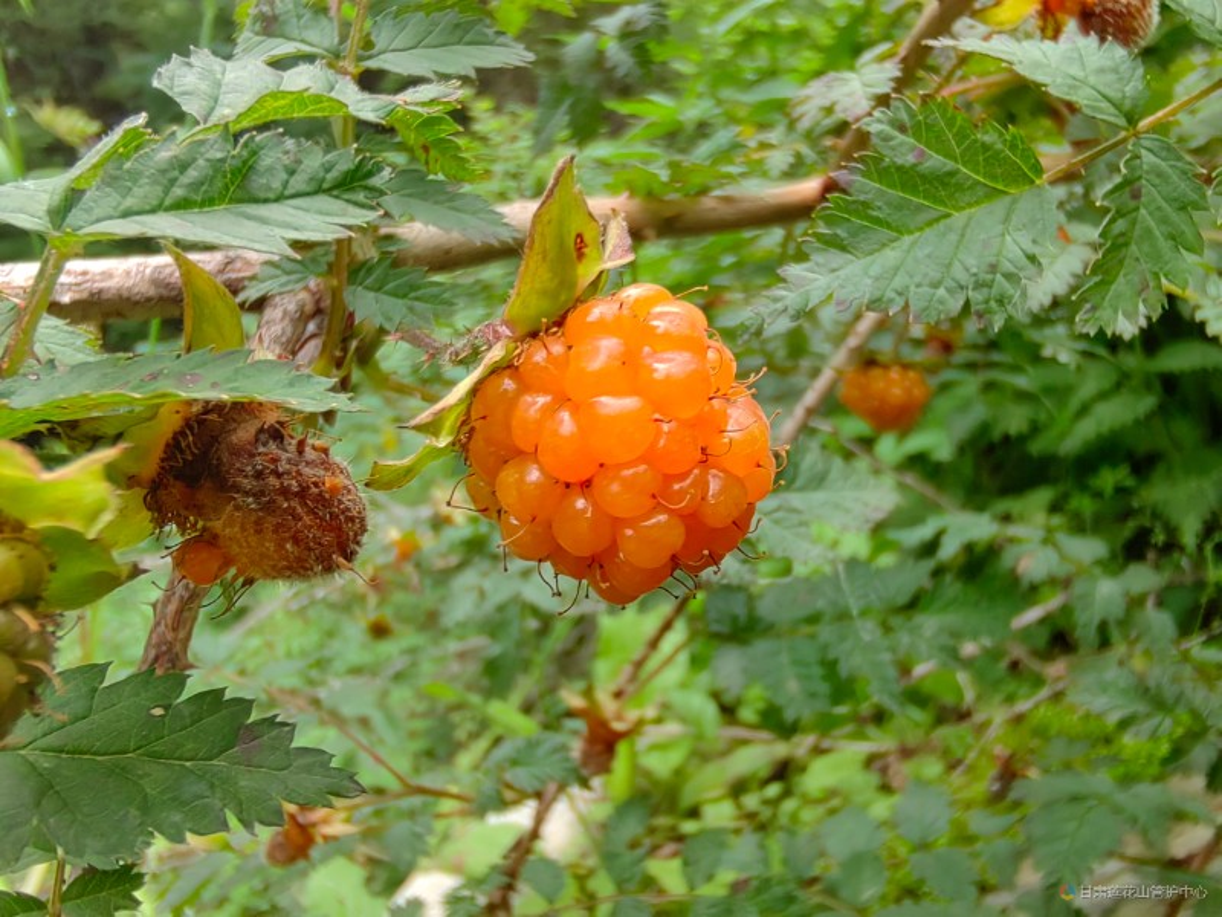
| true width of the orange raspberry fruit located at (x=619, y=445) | 2.1cm. |
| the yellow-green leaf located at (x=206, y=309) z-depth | 9.3cm. |
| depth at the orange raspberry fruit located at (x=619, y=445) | 9.0cm. |
